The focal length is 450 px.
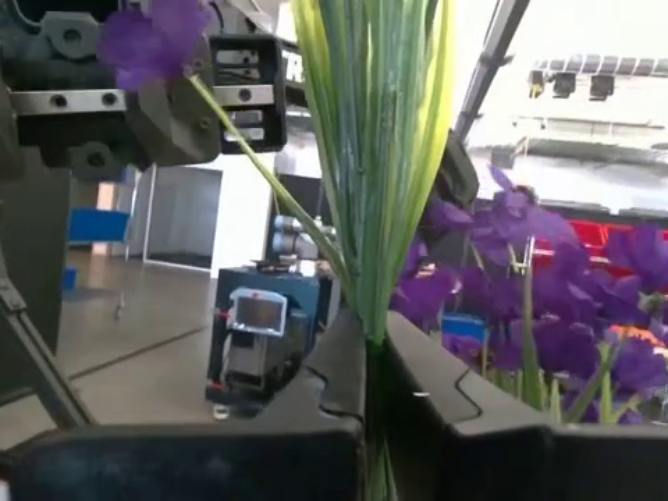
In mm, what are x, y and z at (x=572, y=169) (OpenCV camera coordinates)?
(2059, -702, 3885)

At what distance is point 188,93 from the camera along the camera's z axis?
0.20 meters

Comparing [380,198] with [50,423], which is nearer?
[380,198]

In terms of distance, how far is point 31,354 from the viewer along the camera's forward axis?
40.2cm

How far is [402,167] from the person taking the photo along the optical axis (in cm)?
9.8

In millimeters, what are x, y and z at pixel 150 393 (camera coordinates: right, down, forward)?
(-1117, 870, 2724)

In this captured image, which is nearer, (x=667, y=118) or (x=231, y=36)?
(x=231, y=36)

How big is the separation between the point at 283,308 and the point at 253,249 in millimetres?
2392

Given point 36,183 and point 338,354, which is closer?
point 338,354

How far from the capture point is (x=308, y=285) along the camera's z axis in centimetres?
239.1

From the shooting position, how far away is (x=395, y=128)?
97mm

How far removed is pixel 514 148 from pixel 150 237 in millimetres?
3762

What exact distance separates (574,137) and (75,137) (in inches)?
172.53

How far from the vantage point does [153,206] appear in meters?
4.86

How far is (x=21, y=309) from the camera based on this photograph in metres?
0.41

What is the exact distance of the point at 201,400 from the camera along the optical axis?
2.68 meters

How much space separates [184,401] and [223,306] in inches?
26.65
